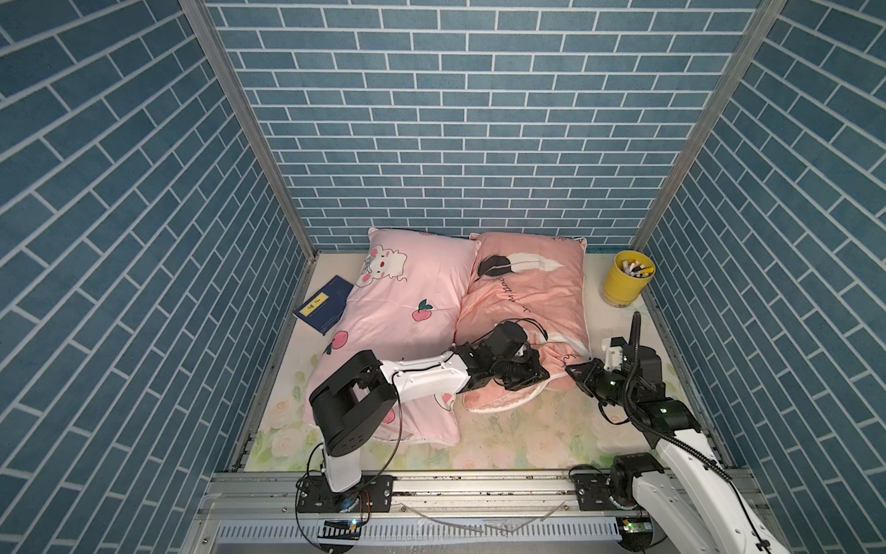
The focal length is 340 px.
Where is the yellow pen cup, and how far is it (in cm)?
(630, 273), 99.0 cm
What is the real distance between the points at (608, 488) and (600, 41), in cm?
99.5
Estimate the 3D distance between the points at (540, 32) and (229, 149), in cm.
78.1
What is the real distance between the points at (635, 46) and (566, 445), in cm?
94.5
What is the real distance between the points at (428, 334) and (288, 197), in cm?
63.3
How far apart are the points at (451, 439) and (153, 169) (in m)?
0.811
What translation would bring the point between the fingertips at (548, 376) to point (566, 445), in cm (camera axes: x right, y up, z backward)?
4.8, -17.2, -2.1
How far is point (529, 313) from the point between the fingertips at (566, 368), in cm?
18.7
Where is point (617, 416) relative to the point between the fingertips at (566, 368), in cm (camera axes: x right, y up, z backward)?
14.5, -13.5, -5.0
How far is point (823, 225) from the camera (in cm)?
61.5
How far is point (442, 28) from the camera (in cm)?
74.5
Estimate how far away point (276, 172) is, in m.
1.004
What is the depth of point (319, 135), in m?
0.935
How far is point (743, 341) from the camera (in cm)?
79.9
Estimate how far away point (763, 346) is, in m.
0.743
